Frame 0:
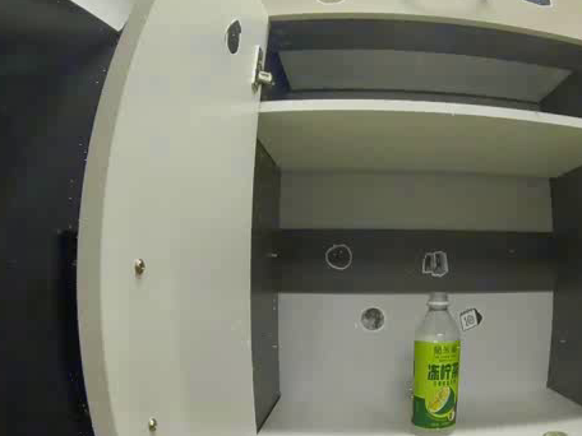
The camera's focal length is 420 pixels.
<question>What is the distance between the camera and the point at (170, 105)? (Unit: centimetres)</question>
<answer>around 25.2 centimetres</answer>
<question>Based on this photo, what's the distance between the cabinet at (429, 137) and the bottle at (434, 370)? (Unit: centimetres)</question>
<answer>around 35.1 centimetres</answer>
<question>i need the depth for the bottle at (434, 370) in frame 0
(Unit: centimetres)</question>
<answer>around 46.1 centimetres</answer>
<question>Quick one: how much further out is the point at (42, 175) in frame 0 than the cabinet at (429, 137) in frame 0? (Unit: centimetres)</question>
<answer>around 36.0 centimetres</answer>
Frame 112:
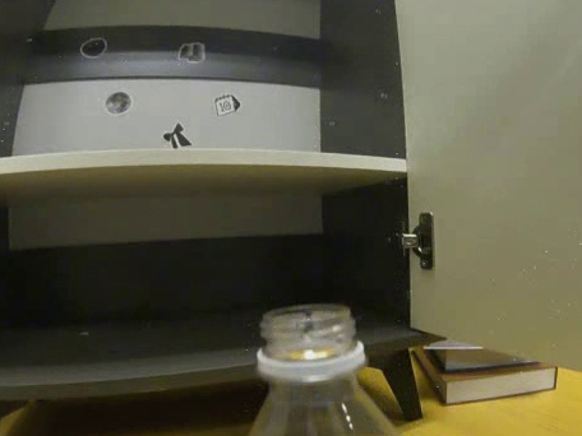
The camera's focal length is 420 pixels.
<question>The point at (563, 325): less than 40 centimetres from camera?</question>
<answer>yes</answer>
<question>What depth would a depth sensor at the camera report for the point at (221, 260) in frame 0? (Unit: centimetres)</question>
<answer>around 34.2 centimetres</answer>
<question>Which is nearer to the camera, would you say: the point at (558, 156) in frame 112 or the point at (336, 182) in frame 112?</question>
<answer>the point at (558, 156) in frame 112</answer>
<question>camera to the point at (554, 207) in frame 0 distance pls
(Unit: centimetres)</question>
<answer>around 62.8 centimetres</answer>
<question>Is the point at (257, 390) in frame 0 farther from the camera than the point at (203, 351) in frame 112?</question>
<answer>yes</answer>
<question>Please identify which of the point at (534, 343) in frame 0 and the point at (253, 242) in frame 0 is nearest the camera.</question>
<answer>the point at (253, 242) in frame 0</answer>
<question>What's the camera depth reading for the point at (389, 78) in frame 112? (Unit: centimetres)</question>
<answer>around 48.1 centimetres</answer>
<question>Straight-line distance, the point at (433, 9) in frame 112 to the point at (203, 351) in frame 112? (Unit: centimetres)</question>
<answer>around 48.5 centimetres</answer>
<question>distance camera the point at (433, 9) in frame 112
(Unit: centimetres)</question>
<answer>around 38.7 centimetres</answer>
